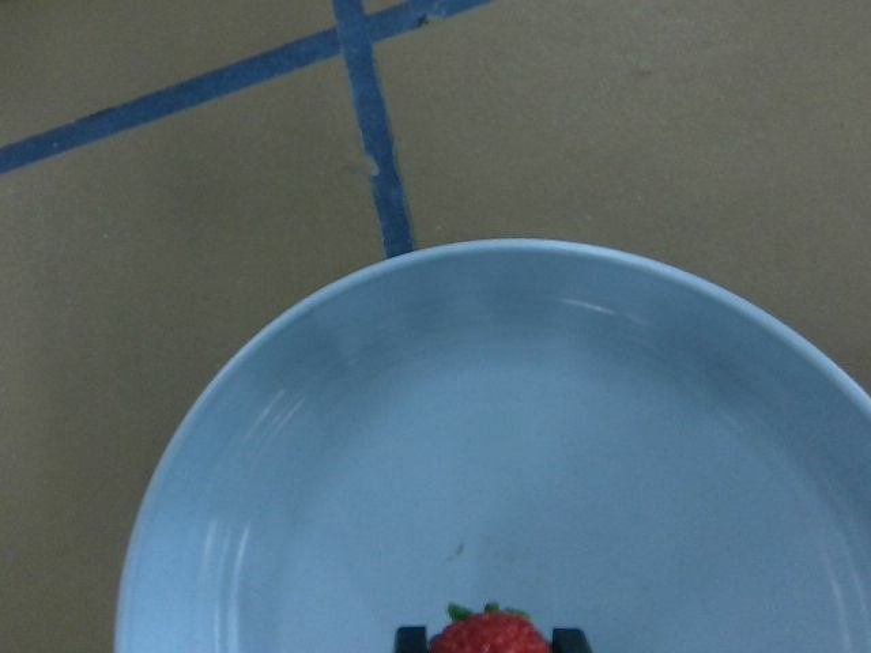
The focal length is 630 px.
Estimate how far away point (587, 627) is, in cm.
15.9
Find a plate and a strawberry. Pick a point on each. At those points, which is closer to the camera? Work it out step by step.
Plate: at (566, 431), depth ≈ 16.5 cm
Strawberry: at (491, 631), depth ≈ 14.0 cm
Compare the depths: 14.0 < 16.5
Closer: strawberry
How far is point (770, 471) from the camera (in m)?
0.151
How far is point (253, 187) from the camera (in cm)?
20.0
